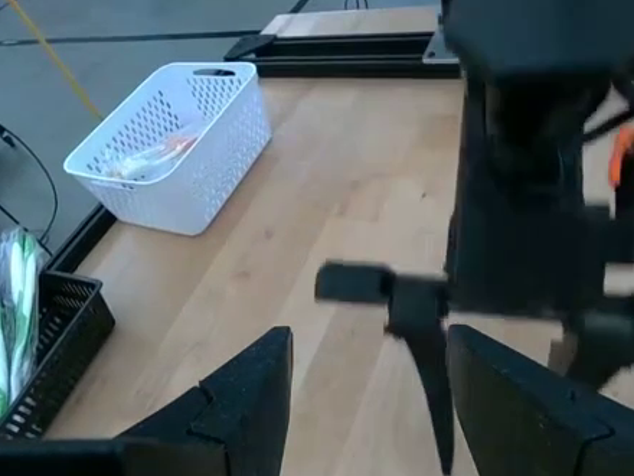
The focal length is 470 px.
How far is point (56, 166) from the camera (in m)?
2.312
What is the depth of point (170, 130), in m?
0.576
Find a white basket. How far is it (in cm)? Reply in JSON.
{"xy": [193, 91], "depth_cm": 56.7}
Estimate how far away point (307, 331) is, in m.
0.379
